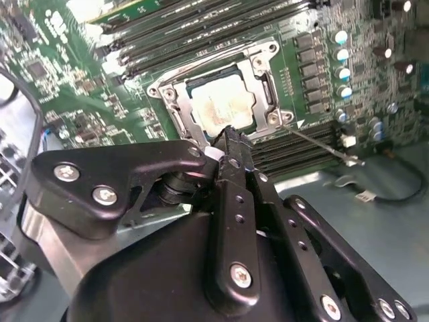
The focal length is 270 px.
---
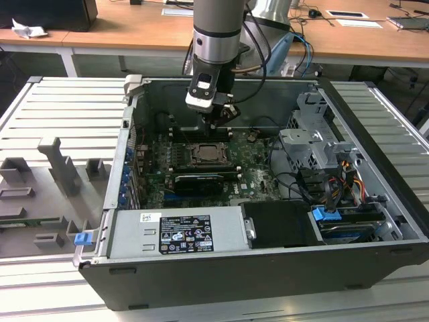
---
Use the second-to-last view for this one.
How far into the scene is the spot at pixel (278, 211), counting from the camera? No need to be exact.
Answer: 10 cm
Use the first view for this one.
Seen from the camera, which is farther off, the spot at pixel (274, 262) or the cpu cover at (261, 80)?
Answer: The cpu cover at (261, 80)
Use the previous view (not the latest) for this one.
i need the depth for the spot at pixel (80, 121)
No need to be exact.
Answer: 22 cm
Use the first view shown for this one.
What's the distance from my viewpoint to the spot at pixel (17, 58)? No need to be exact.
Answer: 19 cm
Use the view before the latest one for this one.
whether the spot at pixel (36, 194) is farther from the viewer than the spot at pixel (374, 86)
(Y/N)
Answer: N
